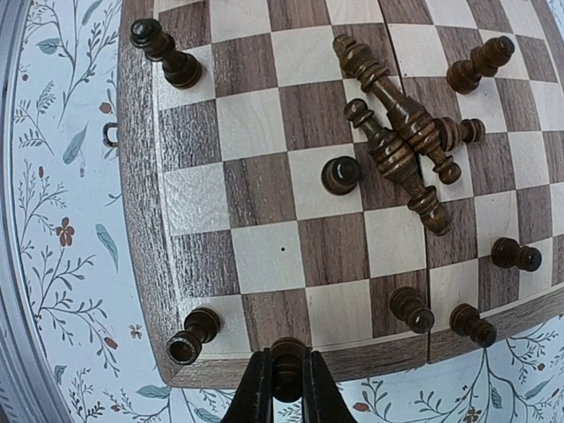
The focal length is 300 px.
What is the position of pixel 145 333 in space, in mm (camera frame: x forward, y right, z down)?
(163, -86, 77)

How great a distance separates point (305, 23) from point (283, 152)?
0.07m

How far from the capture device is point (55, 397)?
170 mm

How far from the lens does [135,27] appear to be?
0.279ft

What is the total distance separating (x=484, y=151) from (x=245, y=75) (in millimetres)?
123

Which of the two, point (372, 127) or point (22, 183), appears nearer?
point (372, 127)

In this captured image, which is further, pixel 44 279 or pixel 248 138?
pixel 44 279

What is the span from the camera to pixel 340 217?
130 mm

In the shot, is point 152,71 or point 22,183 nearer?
point 152,71

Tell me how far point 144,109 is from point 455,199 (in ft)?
0.52

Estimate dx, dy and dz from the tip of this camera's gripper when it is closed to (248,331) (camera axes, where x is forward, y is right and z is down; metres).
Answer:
(0.041, -0.018, 0.006)

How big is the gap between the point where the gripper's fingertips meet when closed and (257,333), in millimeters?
43

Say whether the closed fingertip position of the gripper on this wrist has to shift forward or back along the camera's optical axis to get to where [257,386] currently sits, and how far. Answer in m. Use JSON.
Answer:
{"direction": "back", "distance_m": 0.024}

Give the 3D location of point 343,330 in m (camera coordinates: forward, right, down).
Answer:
(0.132, 0.028, 0.057)

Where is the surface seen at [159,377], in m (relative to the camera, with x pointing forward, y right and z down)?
(0.164, -0.081, 0.110)

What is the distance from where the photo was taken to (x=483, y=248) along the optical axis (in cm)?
12.7

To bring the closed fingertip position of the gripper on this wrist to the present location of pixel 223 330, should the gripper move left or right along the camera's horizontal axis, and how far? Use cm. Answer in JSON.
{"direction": "left", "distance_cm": 3.0}

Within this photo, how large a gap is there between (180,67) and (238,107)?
33mm

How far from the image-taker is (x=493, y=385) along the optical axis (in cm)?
15.3

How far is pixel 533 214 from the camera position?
0.12 metres

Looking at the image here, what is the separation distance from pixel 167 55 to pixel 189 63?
0.02 m

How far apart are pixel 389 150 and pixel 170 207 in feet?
0.33

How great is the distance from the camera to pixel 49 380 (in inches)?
6.68

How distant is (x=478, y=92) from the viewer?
0.409 feet

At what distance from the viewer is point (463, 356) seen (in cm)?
15.4
